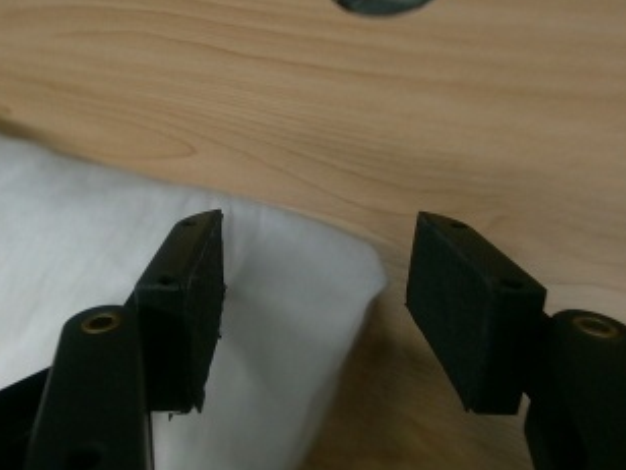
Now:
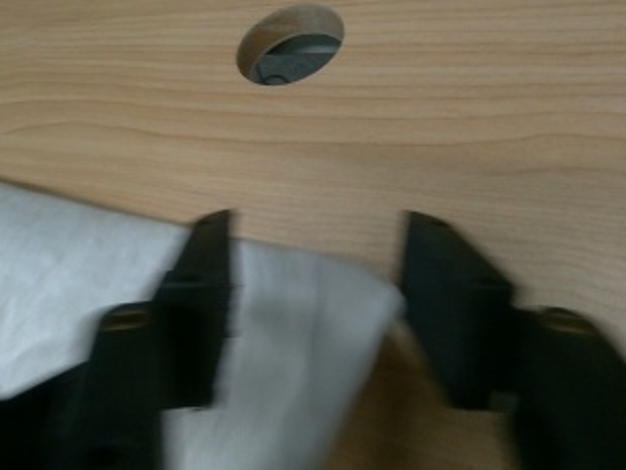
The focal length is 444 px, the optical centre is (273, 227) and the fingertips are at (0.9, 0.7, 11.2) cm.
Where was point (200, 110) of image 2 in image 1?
[285, 35]
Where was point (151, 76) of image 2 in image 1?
out of view
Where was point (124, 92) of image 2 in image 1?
[197, 8]
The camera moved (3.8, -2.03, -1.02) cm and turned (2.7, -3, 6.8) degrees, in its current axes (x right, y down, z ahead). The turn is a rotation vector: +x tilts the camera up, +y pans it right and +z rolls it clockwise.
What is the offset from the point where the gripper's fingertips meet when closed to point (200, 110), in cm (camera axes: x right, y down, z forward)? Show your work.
In image 1: (285, 35)
Lens distortion: small
With the camera's turn undone = (285, 35) rotated by (-2.7, 3, -6.8) degrees = (287, 58)
Parallax in x = 287 − 200 = 87 px
Pixels from centre = 287 − 273 = 14 px
Depth = (focal length × move right − pixels from centre × move ahead) / parallax = (444 × 3.8 − 14 × (-1.02)) / 87 = (1687.2 − (-14.28)) / 87 = 1701.48 / 87 = 19.6 cm
Right of the camera = (x − centre x) × depth / focal length = (200 − 273) × 19.6 / 444 = -3.2 cm
Down from the camera = (y − centre y) × depth / focal length = (110 − 227) × 19.6 / 444 = -5.2 cm
Offset = (right, down, depth) − fingertips = (-3.2, -5.2, 19.6) − (0.9, 0.7, 11.2) = (-4.1, -5.9, 8.4) cm
Between the fingers? no
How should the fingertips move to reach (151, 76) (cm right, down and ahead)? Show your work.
In image 1: out of view, so can't triangulate
Estimated depth ≈ 22.0 cm
Right of the camera = (x − centre x) × depth / focal length = (151 − 273) × 22.0 / 444 = -6.0 cm
Down from the camera = (y − centre y) × depth / focal length = (76 − 227) × 22.0 / 444 = -7.5 cm
Offset = (right, down, depth) − fingertips = (-6.0, -7.5, 22.0) − (0.9, 0.7, 11.2) = (-6.9, -8.2, 10.8) cm
Between the fingers? no
